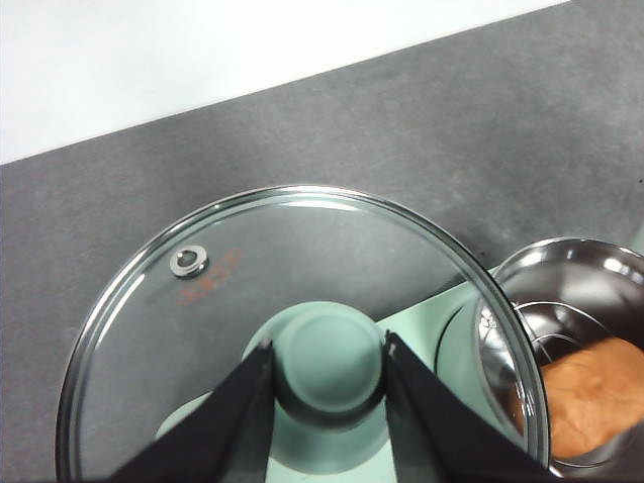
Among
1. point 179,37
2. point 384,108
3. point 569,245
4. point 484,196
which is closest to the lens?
point 569,245

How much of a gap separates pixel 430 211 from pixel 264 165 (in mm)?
179

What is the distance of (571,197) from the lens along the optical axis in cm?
48.8

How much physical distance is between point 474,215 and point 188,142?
31.0cm

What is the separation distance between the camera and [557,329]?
1.088 feet

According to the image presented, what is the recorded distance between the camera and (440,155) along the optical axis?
0.504 m

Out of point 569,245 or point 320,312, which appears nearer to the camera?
point 320,312

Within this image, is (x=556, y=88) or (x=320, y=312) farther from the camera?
(x=556, y=88)

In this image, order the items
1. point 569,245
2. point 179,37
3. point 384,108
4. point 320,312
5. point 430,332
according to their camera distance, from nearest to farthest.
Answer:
point 320,312
point 569,245
point 430,332
point 179,37
point 384,108

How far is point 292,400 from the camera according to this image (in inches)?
4.12

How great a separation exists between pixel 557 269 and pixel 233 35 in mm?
363

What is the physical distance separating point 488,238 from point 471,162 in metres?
0.095

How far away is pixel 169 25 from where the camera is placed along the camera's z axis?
0.418 meters

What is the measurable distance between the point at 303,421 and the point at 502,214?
41.9 cm

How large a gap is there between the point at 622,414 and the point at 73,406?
286mm

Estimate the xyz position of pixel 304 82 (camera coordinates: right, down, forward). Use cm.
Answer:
(-2.0, -18.8, 54.2)

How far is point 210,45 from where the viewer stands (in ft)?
1.492

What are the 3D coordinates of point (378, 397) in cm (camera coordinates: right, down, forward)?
(1.3, 3.6, 10.7)

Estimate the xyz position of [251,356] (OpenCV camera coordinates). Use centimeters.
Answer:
(-1.7, 2.7, 10.8)

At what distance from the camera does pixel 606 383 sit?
27.4 centimetres

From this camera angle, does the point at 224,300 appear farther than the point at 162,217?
No

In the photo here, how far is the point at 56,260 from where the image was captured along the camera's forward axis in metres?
0.421

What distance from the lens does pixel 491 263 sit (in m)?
0.445
